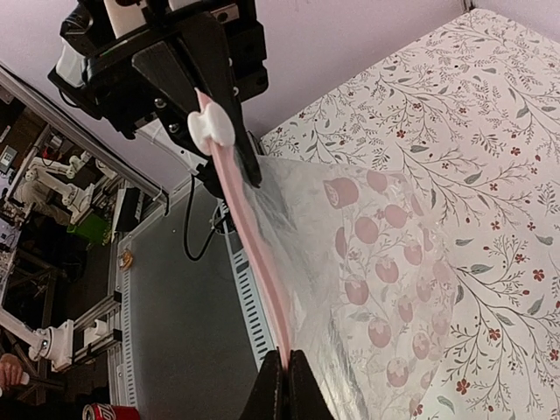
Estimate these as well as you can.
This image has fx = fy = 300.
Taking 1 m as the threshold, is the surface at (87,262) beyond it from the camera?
Yes
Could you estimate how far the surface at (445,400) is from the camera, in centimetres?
26.9 cm, roughly.
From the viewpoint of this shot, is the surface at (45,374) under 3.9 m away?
Yes
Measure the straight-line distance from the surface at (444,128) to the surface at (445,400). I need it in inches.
roughly 16.6 in
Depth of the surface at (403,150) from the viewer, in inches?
The camera is 18.8 in from the surface at (403,150).
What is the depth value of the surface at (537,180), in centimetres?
It's 32.3 cm away.
